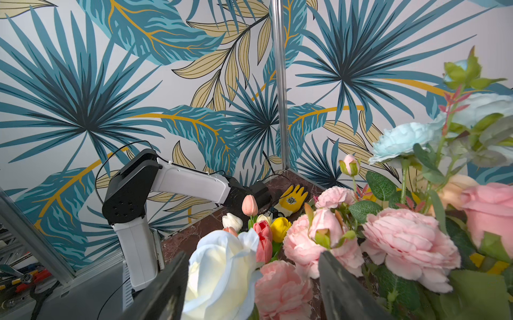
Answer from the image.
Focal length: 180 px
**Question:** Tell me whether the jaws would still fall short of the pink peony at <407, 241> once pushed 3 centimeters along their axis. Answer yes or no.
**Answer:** Yes

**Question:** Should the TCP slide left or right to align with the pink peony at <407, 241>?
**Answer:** Right

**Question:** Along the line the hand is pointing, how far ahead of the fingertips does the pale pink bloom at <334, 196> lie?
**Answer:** Approximately 17.6 centimeters

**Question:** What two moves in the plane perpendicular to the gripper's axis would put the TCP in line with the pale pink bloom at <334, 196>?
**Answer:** Right by 13.2 centimeters; down by 9.6 centimeters

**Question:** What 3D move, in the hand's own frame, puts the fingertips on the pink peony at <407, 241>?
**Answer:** Right by 14.3 centimeters; down by 5.2 centimeters; forward by 5.5 centimeters

